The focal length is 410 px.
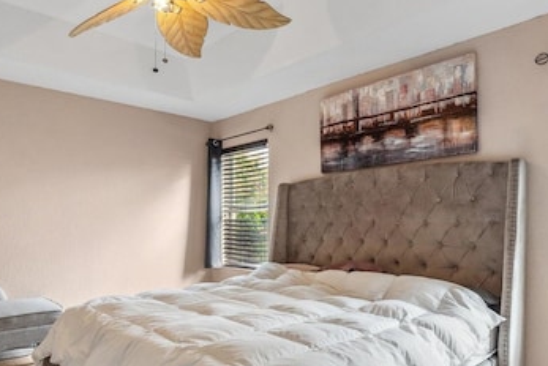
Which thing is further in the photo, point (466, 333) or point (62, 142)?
point (62, 142)

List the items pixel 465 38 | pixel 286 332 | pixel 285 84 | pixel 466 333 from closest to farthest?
pixel 286 332 < pixel 466 333 < pixel 465 38 < pixel 285 84

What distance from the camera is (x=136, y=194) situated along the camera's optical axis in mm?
4452

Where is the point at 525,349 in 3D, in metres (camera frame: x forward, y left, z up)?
(2.42, -1.54, -1.02)

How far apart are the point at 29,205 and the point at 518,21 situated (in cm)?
409

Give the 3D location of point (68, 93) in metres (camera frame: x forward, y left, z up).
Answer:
(4.08, 1.95, 0.82)

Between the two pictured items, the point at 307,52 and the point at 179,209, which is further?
the point at 179,209

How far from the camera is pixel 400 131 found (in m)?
3.17

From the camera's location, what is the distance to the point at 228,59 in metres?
3.78

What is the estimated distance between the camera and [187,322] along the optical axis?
1773 mm

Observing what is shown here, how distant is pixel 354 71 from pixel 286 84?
2.10 ft

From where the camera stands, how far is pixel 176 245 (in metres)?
4.72

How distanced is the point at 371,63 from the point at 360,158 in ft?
2.40

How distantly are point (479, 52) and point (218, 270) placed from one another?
3.41 meters

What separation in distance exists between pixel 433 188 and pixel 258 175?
2.13 m

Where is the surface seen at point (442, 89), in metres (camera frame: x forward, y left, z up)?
(2.96, -1.18, 0.64)

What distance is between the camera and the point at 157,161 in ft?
15.2

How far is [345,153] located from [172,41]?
170 centimetres

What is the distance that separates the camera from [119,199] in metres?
4.32

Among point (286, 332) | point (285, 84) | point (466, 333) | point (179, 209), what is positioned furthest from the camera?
point (179, 209)

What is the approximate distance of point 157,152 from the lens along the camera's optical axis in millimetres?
4627

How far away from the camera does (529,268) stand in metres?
2.46

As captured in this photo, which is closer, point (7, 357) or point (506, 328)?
point (506, 328)
